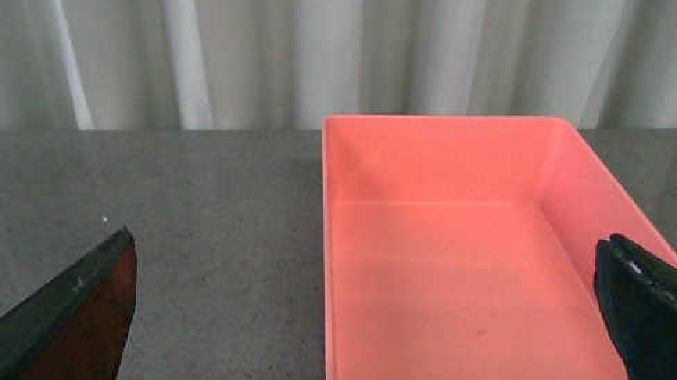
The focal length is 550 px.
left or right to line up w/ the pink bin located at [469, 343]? right
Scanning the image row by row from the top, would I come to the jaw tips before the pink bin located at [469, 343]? yes
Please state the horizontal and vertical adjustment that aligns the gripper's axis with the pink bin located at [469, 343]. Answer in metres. right by 0.116 and down by 0.295
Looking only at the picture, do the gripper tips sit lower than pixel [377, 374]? no
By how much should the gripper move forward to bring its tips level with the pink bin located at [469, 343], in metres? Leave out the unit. 0.212
